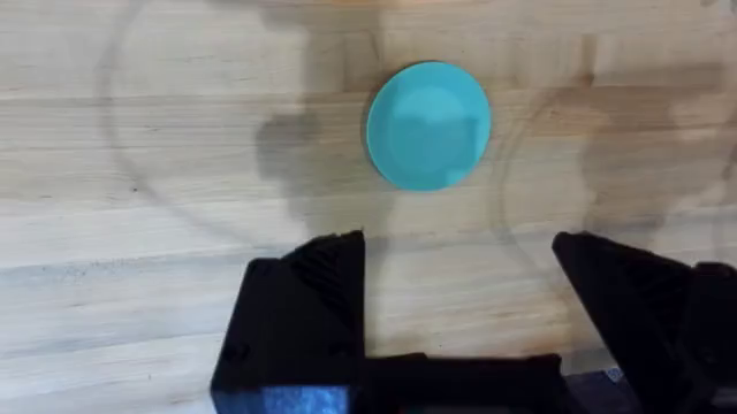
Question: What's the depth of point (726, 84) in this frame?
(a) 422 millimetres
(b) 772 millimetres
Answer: (a)

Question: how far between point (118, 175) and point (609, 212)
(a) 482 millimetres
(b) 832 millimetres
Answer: (a)

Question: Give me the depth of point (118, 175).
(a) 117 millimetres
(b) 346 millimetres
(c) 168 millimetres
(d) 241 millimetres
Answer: (b)

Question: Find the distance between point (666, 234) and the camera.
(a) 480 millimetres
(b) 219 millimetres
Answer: (a)

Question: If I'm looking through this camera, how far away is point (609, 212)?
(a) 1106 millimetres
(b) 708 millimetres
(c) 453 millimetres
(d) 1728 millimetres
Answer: (c)

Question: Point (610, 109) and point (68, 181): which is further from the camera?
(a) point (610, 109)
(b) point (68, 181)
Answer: (a)

